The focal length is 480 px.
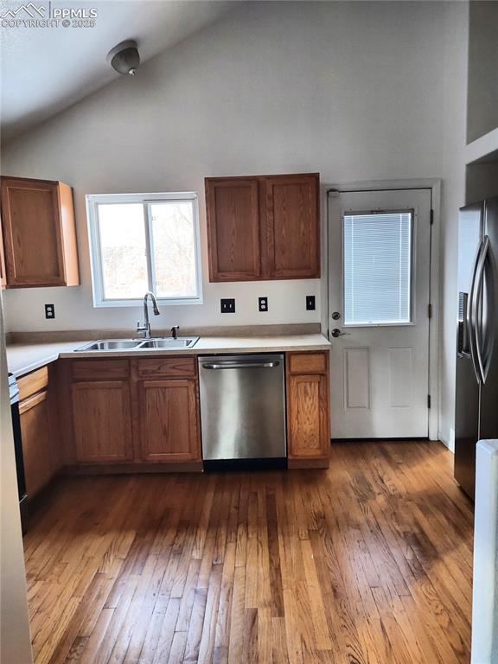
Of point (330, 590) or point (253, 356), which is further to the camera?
point (253, 356)

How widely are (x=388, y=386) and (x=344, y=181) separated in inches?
64.8

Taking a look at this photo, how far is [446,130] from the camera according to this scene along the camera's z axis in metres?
3.57

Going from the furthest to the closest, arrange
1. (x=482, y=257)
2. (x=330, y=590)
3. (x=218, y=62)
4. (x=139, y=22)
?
(x=218, y=62), (x=139, y=22), (x=482, y=257), (x=330, y=590)

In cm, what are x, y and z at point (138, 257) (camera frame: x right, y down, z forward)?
(-88, -60, 387)

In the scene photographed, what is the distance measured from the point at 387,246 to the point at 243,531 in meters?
2.34

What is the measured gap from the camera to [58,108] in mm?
3586

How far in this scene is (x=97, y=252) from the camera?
3854 millimetres

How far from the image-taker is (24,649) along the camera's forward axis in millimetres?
1280

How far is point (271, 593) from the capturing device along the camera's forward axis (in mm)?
2117

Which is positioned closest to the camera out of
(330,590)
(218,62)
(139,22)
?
(330,590)

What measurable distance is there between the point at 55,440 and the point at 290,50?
10.9 ft

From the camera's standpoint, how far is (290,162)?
3709 millimetres

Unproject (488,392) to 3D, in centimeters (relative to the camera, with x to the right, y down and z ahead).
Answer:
(128, 32, 259)

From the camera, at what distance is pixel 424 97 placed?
3611 millimetres

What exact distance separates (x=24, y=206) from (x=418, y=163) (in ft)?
9.49

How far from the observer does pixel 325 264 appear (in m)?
3.80

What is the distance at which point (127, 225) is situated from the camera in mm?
3840

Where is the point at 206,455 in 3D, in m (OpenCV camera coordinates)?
(-0.30, 0.86, 3.39)

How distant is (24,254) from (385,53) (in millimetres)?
3005

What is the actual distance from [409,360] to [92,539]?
103 inches

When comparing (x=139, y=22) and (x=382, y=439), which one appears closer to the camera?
(x=139, y=22)

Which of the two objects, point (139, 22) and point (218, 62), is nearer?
point (139, 22)
